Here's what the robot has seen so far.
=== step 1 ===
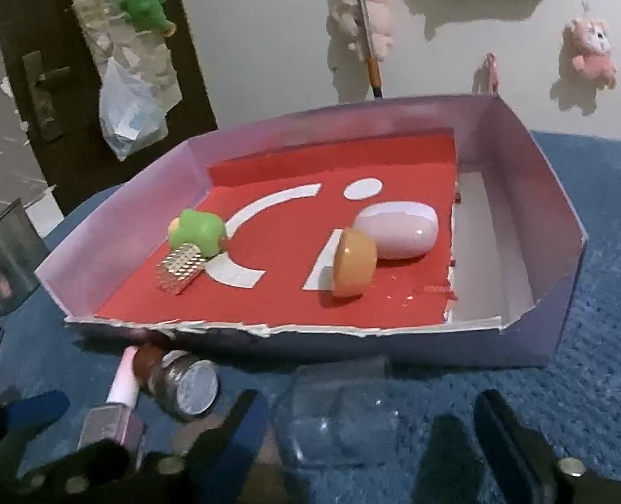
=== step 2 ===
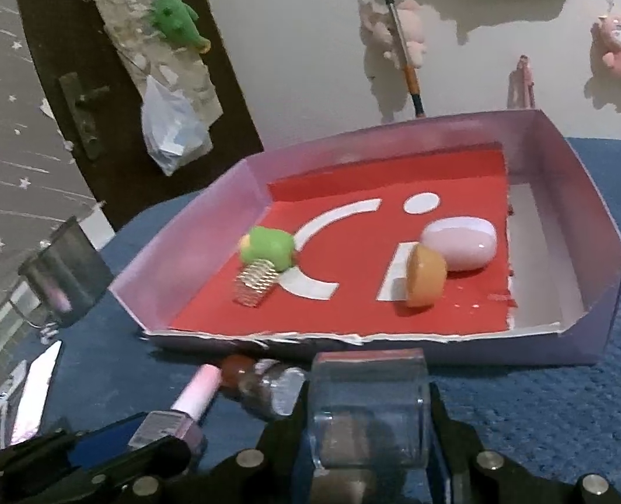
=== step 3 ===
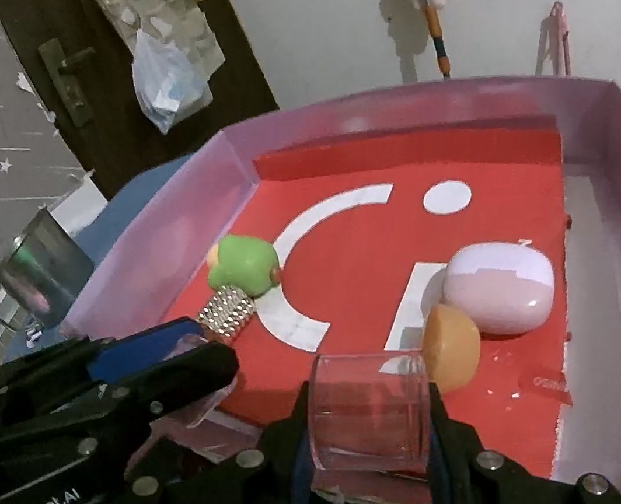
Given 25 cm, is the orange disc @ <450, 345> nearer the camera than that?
yes

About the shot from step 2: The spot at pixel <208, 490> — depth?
6.3 cm

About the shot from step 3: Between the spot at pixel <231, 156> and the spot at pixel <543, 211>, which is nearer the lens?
the spot at pixel <543, 211>

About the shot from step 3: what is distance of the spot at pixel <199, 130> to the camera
104.7 cm

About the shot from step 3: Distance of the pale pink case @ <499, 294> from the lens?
12.9 cm

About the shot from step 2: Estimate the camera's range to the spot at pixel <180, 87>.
102.7 cm

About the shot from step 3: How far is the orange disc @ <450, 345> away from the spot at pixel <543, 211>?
11.9 cm

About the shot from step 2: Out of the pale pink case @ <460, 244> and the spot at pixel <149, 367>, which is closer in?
the pale pink case @ <460, 244>

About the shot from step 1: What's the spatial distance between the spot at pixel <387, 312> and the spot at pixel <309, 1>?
125.1 cm

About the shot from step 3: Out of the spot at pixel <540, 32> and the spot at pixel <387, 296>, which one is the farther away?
the spot at pixel <540, 32>

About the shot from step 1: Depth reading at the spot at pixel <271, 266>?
24.2 cm

